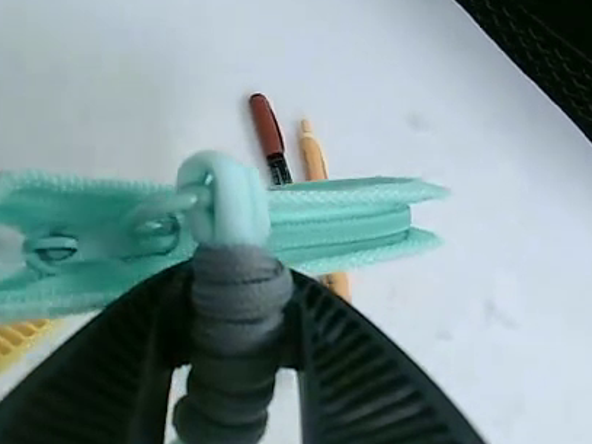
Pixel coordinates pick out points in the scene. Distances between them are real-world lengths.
Question: The spot at pixel (138, 69) and the spot at pixel (403, 334): distance?
Answer: My estimate is 22.8 cm.

Question: What's the depth of the spot at pixel (325, 169) in this frame?
Answer: About 41.5 cm.

Question: What depth would a depth sensor at the camera report for the spot at pixel (60, 304)?
Answer: Around 13.4 cm.

Question: Let me know the depth of the spot at pixel (357, 156).
Answer: Its depth is about 42.7 cm.

Question: Between the spot at pixel (325, 169) and the spot at pixel (357, 156), what's the distance?
Answer: ~2.6 cm

Question: Please report the distance between the lens and the spot at pixel (138, 69).
Answer: That's 40.1 cm.

Question: How far does the spot at pixel (268, 287) sit from the spot at pixel (255, 248)?
Answer: Looks like 0.9 cm.

